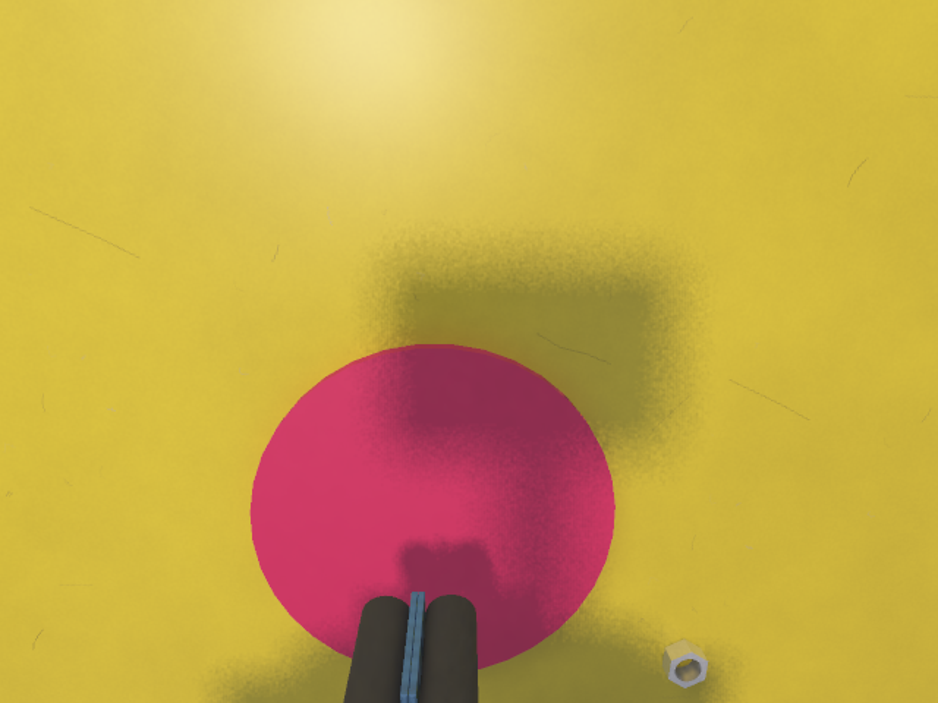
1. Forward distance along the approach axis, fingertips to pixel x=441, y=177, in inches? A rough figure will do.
2
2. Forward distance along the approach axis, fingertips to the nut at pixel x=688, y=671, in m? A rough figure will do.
0.04
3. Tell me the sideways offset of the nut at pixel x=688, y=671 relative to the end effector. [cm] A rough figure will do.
7 to the right
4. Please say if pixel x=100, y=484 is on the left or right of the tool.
left
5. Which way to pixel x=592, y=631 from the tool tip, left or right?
right
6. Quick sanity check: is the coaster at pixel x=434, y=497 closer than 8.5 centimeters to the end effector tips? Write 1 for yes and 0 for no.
1
